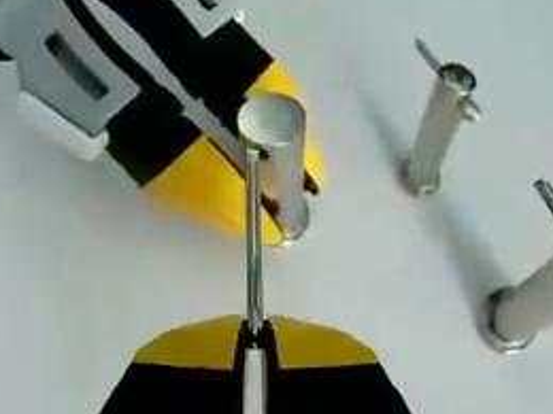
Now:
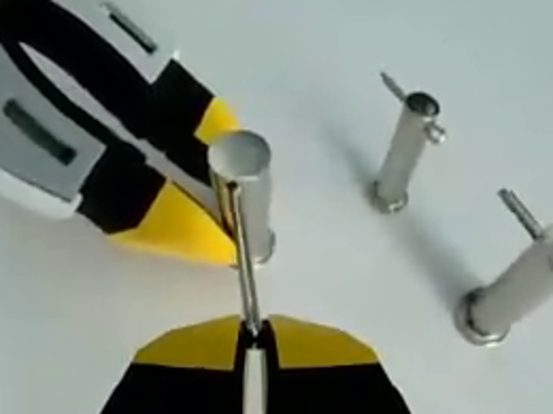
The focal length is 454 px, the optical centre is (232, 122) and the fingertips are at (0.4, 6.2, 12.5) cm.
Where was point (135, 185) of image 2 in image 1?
[167, 134]
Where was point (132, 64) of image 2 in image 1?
[187, 18]
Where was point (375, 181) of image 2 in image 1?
[406, 158]
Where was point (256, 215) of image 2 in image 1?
[289, 185]
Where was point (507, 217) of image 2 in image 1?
[542, 212]
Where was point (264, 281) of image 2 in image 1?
[292, 262]
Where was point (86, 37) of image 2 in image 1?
out of view
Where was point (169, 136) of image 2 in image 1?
[210, 89]
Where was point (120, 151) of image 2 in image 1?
[156, 97]
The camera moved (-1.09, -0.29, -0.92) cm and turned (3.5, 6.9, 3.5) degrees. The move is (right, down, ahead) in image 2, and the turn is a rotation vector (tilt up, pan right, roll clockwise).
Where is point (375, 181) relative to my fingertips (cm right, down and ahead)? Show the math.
Match in image 1: (406, 158)
Lens distortion: too large to triangulate
Depth by eye ≈ 19.7 cm
Right of the camera ≈ 6.5 cm
Down from the camera ≈ 2.7 cm
Offset = (right, down, depth) - fingertips = (6.5, 2.7, 19.7) - (0.4, 6.2, 12.5) = (6.1, -3.5, 7.2) cm
Between the fingers? no
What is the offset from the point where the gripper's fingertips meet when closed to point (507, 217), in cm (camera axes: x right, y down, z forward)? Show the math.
Match in image 1: (542, 212)
Lens distortion: too large to triangulate
Depth by eye ≈ 18.6 cm
Right of the camera ≈ 13.2 cm
Down from the camera ≈ 4.6 cm
Offset = (right, down, depth) - fingertips = (13.2, 4.6, 18.6) - (0.4, 6.2, 12.5) = (12.8, -1.6, 6.1) cm
Between the fingers? no
